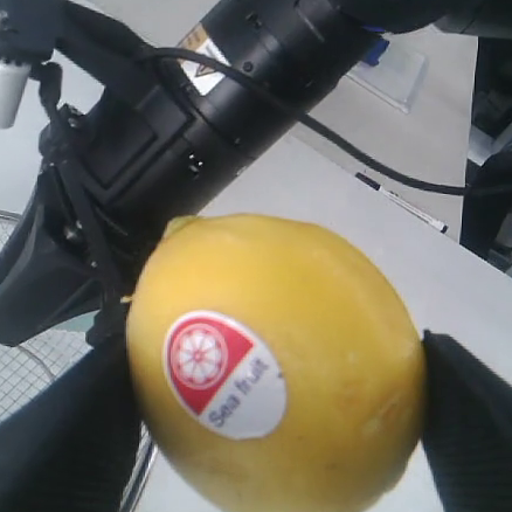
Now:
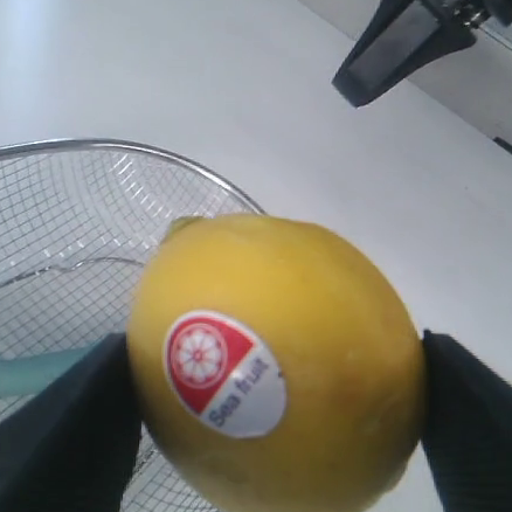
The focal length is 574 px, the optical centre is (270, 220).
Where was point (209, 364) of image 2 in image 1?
moved
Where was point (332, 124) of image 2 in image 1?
hidden
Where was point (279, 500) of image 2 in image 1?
moved
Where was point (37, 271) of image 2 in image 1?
out of view
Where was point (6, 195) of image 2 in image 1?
out of view
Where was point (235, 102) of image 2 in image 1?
hidden
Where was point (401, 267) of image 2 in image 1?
hidden
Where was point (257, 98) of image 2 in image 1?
hidden
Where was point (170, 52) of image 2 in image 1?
[24, 106]
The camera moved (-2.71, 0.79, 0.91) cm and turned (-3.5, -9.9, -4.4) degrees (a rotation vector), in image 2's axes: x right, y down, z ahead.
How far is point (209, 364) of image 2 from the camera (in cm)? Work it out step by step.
Same point in image 1: it moved, so can't triangulate
Estimated depth ≈ 9.3 cm
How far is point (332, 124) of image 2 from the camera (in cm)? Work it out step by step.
Same point in image 1: hidden, so can't triangulate
Estimated depth ≈ 58.7 cm
